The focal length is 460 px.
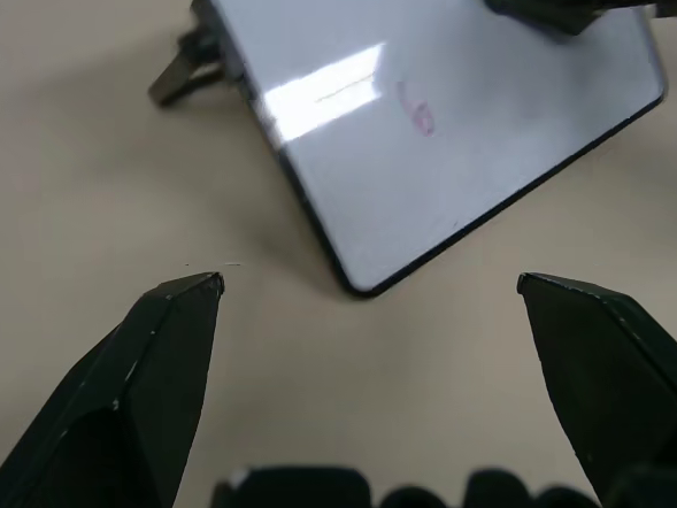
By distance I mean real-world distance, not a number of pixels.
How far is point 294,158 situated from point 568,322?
0.11 m

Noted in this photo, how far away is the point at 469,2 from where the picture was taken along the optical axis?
0.21m

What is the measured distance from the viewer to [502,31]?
0.22 meters

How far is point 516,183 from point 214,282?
0.17 m

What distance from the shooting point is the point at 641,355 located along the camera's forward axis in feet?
0.22

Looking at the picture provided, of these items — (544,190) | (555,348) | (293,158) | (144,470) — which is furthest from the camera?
(544,190)

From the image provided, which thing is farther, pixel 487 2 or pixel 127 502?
pixel 487 2

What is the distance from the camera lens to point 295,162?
16.6 cm

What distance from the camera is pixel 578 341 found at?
3.17 inches

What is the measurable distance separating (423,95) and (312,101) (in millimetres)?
55

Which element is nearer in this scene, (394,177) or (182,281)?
(182,281)

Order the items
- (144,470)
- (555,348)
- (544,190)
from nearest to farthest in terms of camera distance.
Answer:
1. (144,470)
2. (555,348)
3. (544,190)

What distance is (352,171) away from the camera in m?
0.18

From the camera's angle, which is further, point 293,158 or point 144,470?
point 293,158

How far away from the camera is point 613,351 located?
0.235 ft

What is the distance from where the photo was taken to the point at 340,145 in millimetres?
176

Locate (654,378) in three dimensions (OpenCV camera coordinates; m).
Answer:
(0.045, 0.018, 0.064)

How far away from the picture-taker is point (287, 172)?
167mm

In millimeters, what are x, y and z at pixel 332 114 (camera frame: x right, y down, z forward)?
(-2, -54, 174)

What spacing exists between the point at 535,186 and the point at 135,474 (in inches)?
8.63

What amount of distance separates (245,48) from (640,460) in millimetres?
156

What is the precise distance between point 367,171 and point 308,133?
29mm

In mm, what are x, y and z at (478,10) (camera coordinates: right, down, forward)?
(66, -115, 211)
